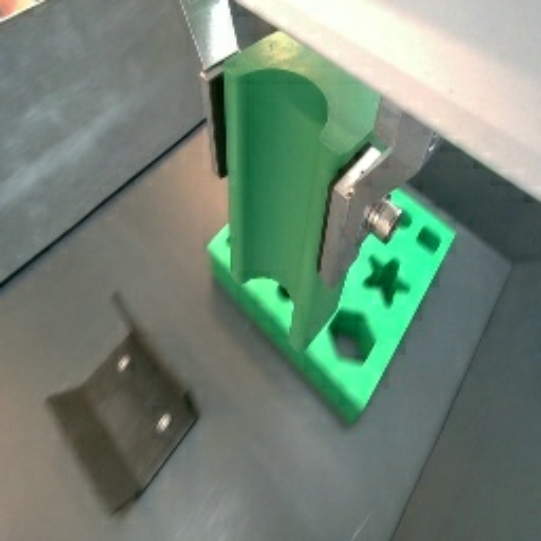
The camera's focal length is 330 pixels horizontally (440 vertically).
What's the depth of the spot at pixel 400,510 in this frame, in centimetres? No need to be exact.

Estimated at 34 centimetres.

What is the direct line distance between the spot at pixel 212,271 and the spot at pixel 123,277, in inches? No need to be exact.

My estimate is 5 inches.

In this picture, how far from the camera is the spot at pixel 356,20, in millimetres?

72 millimetres or so.

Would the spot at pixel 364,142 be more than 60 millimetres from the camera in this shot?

yep

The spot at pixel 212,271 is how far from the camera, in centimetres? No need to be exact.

Its depth is about 45 centimetres.

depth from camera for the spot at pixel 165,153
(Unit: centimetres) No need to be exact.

It's about 55 centimetres away.

